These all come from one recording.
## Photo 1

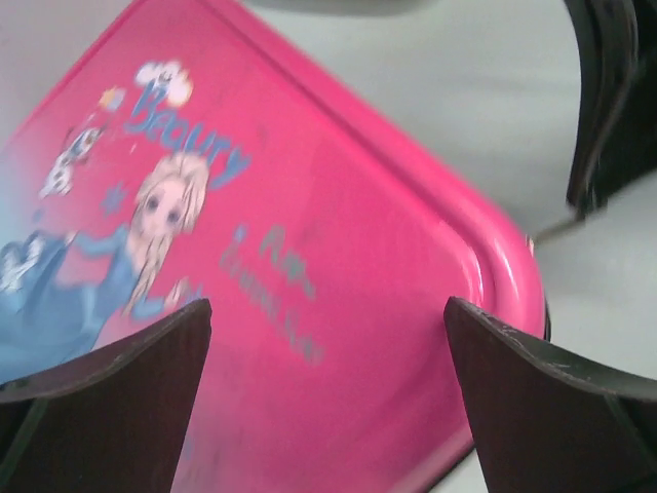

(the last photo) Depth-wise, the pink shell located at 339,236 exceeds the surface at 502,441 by 3.4 inches.
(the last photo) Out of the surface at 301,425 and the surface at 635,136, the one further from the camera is the surface at 635,136.
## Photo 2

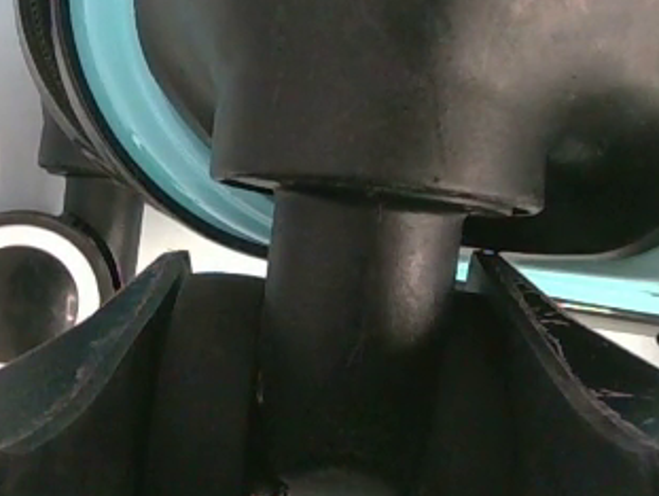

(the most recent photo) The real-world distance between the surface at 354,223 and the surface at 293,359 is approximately 0.8 inches.
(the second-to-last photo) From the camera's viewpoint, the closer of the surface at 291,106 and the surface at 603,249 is the surface at 291,106.
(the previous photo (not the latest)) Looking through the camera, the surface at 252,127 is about 8.5 inches away.
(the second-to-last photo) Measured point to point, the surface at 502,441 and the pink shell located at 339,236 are 4.3 inches apart.
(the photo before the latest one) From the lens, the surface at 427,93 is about 17.5 inches away.
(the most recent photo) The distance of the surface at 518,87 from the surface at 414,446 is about 1.8 inches.
